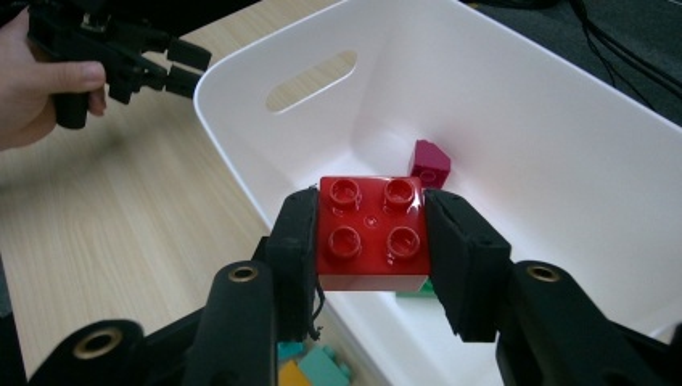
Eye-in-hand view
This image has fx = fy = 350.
The camera is separated from the point at [164, 192] by thirty-four centimetres.
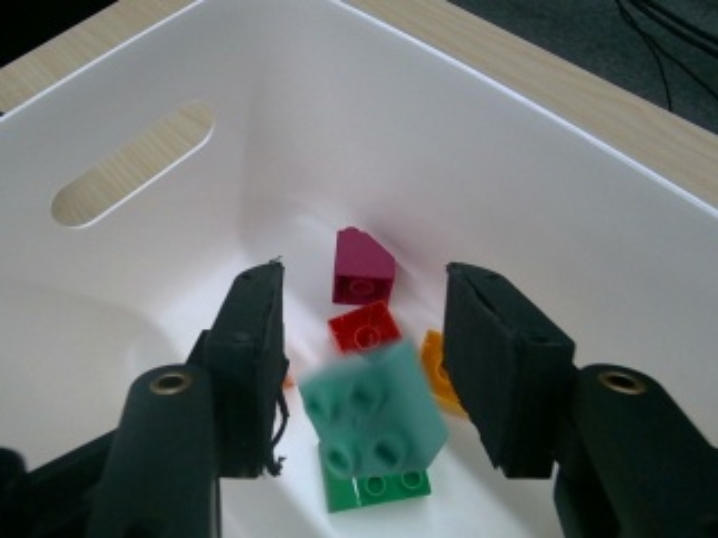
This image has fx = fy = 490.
The camera is separated from the point at [283, 214] by thirty centimetres.
